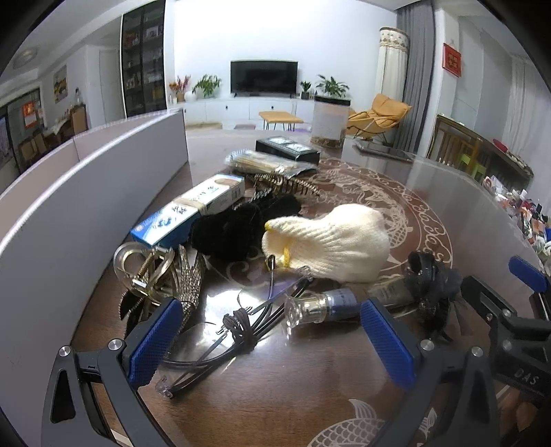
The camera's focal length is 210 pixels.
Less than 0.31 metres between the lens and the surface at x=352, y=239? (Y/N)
Y
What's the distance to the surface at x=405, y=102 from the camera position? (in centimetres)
180 centimetres or so.
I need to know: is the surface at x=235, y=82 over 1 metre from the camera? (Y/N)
Y
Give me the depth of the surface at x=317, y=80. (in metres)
Around 2.17 metres.
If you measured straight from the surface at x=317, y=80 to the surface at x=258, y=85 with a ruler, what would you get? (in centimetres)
Estimated: 79 centimetres.
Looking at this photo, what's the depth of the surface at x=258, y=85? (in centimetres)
About 229 centimetres.
